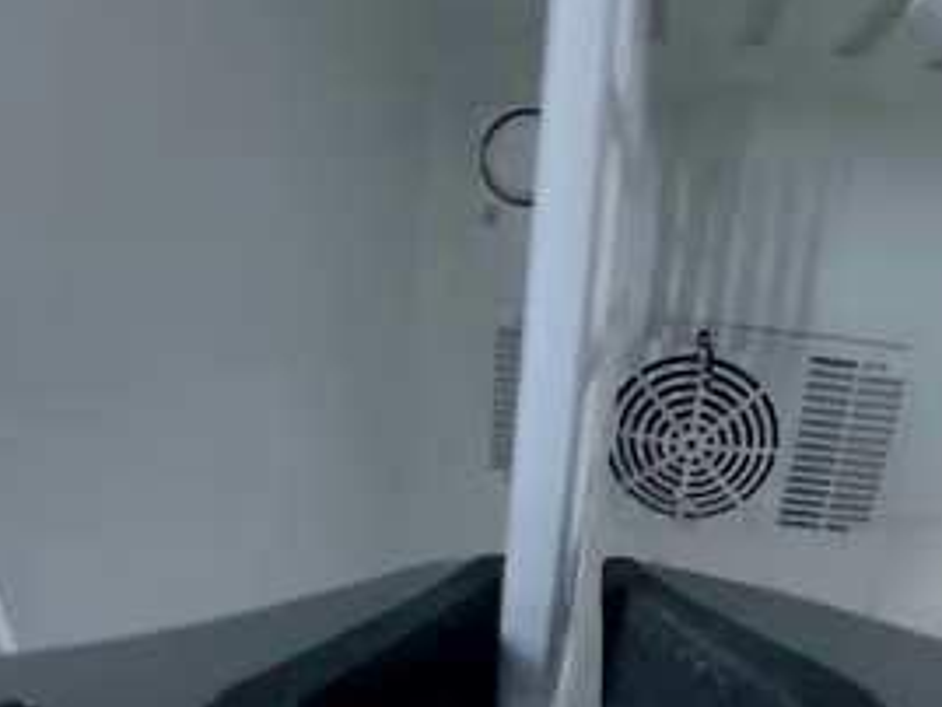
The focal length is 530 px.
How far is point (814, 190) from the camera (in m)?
0.22
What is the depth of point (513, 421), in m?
0.26
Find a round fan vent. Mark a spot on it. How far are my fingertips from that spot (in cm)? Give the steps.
Where the fingertips would meet: at (517, 563), depth ≈ 10.7 cm
Round fan vent: at (698, 435), depth ≈ 24.0 cm
Ahead = object depth − fingertip depth = 24.0 − 10.7 = 13.3 cm
Right of the fingertips ≈ 7.6 cm
Down from the fingertips ≈ 0.4 cm
Straight-line distance = √(ahead² + right² + down²) = √(13.3² + 7.6² + 0.4²) = 15.3 cm
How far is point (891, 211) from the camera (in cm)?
21.2
